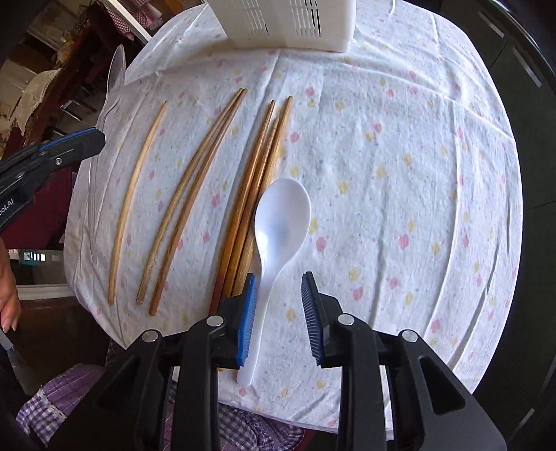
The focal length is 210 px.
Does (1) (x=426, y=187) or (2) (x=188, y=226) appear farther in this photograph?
(2) (x=188, y=226)

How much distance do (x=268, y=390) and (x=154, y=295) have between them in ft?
0.429

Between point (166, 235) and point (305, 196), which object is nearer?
point (305, 196)

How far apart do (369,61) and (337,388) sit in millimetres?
295

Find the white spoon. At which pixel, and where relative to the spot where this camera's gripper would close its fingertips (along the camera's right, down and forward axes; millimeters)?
(278, 226), offset (0, -39, 18)

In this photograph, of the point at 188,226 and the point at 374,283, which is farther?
the point at 188,226

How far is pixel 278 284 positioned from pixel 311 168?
0.088 meters

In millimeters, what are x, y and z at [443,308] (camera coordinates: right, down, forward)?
(128, 61, 119)

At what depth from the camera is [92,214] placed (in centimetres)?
20.4

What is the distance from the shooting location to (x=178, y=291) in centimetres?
16.4

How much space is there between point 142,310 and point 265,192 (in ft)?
0.546

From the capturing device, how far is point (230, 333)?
0.070 m

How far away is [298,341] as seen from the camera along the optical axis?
141mm

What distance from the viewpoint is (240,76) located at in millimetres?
174

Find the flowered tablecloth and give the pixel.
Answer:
(399,166)

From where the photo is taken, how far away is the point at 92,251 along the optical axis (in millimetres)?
197

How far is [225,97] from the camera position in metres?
0.175

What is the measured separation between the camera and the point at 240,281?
0.491 feet

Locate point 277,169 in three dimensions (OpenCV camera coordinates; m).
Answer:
(0.001, -0.044, 0.156)
